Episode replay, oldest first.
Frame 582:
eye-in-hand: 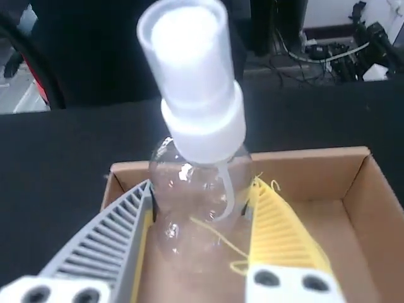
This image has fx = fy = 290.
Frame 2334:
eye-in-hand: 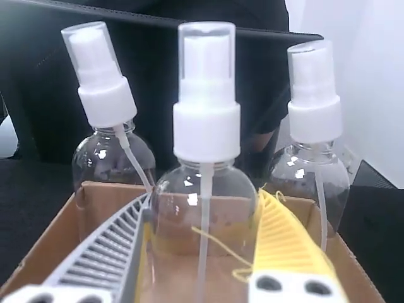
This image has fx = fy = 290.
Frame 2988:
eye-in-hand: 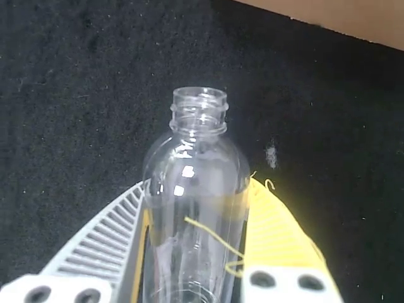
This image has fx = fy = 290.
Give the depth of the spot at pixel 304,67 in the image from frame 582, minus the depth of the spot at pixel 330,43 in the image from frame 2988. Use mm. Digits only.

1393

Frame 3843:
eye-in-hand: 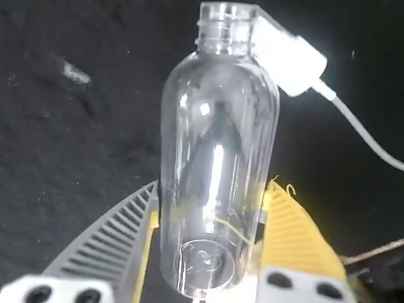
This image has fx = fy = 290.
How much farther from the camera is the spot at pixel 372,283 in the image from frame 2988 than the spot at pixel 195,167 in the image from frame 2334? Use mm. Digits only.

81

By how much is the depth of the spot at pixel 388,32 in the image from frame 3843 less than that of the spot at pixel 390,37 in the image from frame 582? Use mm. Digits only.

1203

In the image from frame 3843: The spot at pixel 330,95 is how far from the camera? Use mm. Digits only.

158

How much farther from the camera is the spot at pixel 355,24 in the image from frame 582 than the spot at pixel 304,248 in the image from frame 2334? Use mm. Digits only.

1537

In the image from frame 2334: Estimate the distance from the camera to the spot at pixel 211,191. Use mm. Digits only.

100

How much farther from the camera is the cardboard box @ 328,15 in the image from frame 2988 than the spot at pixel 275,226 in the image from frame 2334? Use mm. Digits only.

54

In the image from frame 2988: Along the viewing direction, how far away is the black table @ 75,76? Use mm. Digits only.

171

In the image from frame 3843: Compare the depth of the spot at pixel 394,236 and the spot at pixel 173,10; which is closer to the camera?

spot at pixel 173,10

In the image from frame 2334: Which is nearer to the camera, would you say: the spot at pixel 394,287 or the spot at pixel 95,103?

spot at pixel 95,103

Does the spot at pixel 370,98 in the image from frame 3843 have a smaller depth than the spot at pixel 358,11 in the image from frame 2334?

Yes.

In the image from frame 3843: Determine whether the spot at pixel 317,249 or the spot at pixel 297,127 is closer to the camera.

spot at pixel 317,249

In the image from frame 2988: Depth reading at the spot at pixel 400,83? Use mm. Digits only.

171

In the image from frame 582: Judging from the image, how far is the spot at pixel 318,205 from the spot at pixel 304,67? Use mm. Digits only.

1529

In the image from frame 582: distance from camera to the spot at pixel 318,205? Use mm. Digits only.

199

